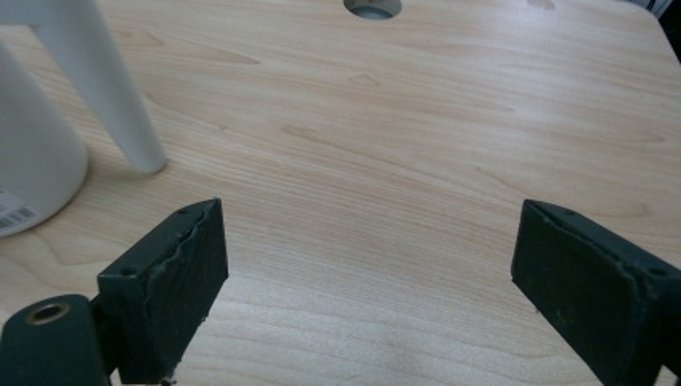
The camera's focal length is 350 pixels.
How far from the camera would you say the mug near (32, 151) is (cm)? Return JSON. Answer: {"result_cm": 14.5}
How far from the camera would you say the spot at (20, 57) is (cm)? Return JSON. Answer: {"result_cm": 22.9}
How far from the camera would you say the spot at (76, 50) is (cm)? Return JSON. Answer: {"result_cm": 11.9}
